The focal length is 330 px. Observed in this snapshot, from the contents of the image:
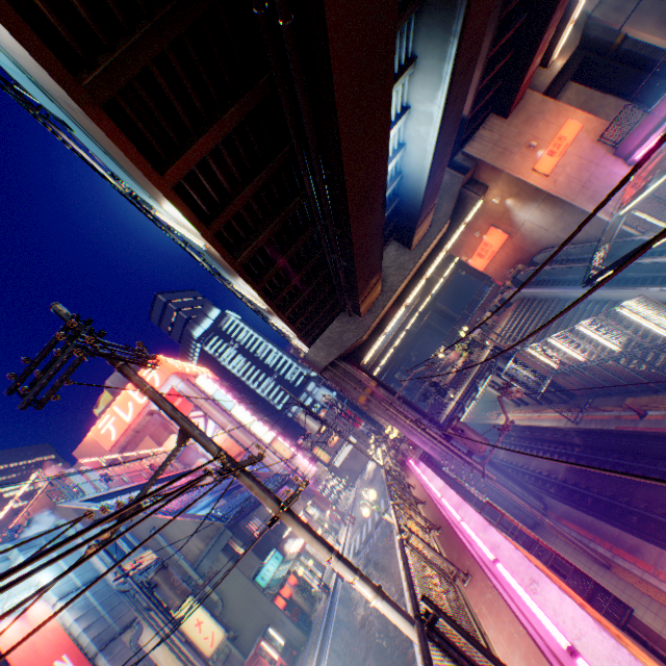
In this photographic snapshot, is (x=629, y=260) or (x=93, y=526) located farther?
(x=629, y=260)

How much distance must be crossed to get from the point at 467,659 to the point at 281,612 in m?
19.7

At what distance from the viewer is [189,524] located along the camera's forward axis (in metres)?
20.1

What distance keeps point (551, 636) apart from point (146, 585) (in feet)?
47.5

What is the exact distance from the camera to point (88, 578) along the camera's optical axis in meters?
14.4

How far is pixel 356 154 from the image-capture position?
27.4 ft

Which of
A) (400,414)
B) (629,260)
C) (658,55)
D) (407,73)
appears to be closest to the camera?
(629,260)

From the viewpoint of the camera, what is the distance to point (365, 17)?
5.83m

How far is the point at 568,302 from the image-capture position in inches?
808

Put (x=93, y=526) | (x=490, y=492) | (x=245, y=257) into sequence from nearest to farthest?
(x=93, y=526), (x=245, y=257), (x=490, y=492)

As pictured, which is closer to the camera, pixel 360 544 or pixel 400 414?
pixel 400 414

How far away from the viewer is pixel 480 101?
20.3 m

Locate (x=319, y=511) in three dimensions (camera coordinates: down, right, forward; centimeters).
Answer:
(1882, -137, 3512)

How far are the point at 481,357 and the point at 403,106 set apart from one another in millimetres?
17011

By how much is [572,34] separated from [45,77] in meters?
33.7

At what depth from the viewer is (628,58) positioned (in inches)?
940

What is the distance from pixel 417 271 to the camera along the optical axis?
22344 millimetres

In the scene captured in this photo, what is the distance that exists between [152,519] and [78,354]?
2001cm

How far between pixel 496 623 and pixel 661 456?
16575mm

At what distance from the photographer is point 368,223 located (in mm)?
11984

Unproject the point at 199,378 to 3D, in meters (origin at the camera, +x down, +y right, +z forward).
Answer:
(6.33, -18.71, 46.59)

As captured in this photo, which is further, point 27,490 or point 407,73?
point 27,490

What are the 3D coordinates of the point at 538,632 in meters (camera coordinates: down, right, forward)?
(3.70, 2.54, 4.12)
